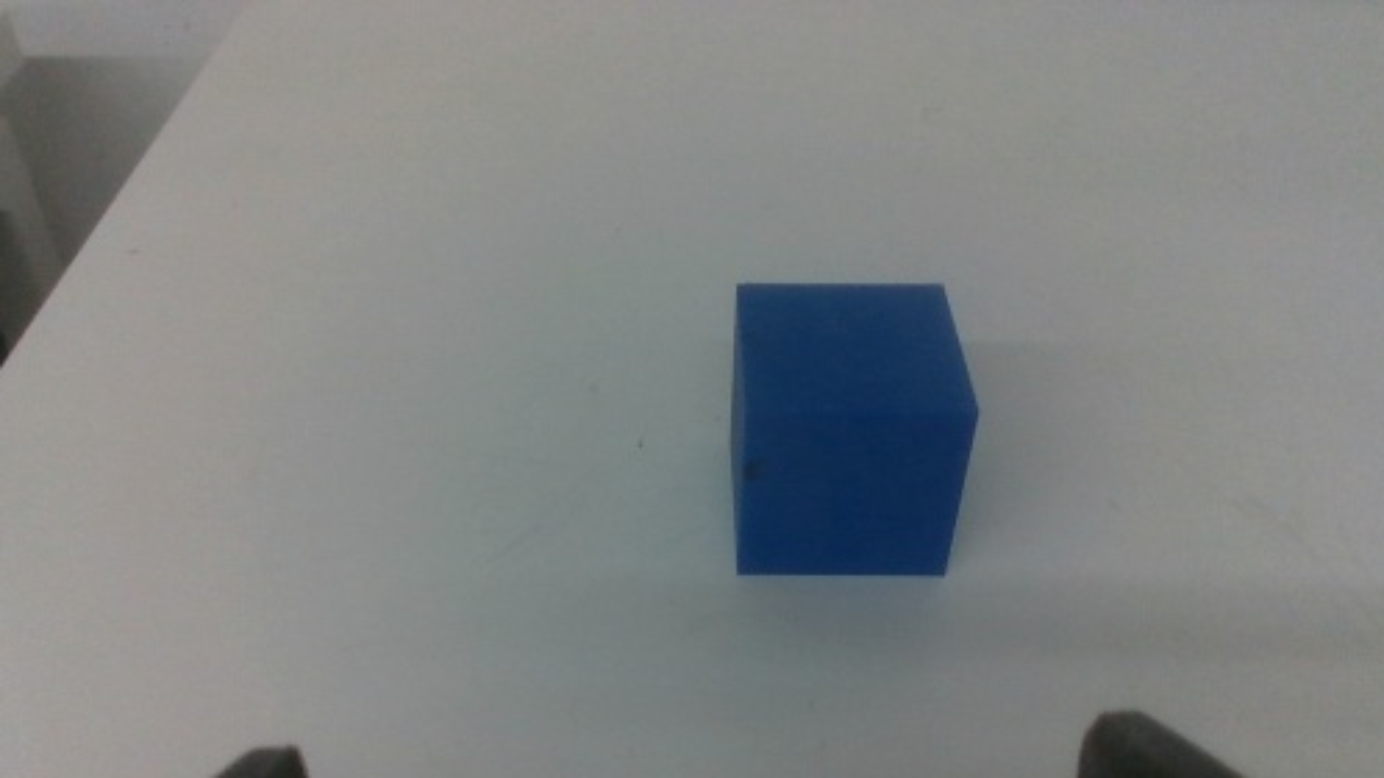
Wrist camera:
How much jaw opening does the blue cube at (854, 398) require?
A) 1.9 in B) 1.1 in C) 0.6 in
A
